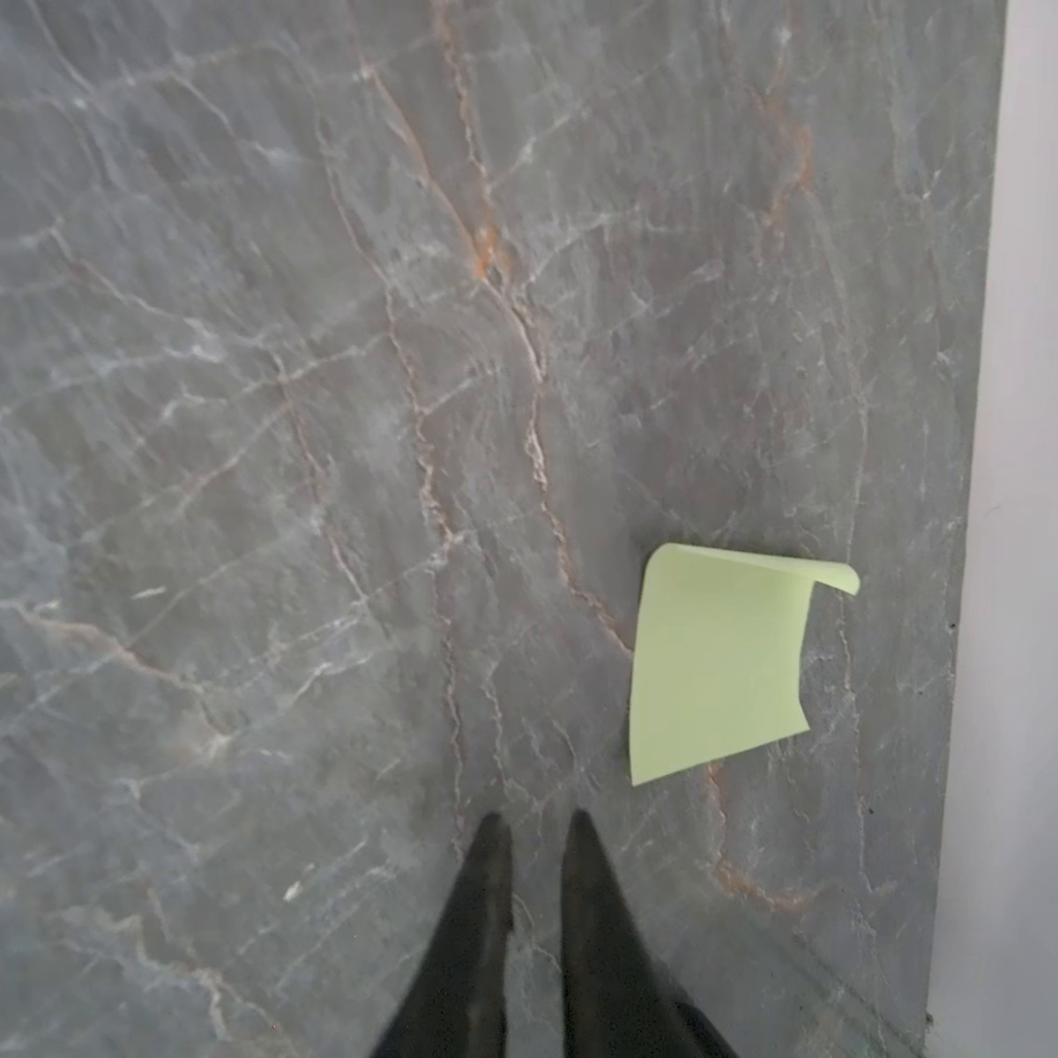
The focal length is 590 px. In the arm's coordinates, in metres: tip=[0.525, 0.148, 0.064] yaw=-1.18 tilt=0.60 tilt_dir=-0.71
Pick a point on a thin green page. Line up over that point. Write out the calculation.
Thin green page: at (721, 622)
Going straight down, the gripper lands at: (422, 713)
Gap right in the picture ≈ 0.096 m
Gap up in the picture ≈ 0.003 m
Picture right, in the arm's axes = (cos(yaw), sin(yaw)) = (cos(-1.18), sin(-1.18)) = (0.381, -0.925)
Picture up, in the arm's axes = (-sin(yaw), cos(yaw)) = (0.925, 0.381)
Move = gap right × picture right + gap up × picture up = 0.096 × (0.381, -0.925) + 0.003 × (0.925, 0.381) = (0.039, -0.088) m
Goal = tip + move = (0.525, 0.148) + (0.039, -0.088) = (0.564, 0.060) m
Distance to move = √(0.039² + (-0.088)²) = 0.096 m
Lined up before the move (within 0.02 m)? 0.096 ≥ 0.02, so no
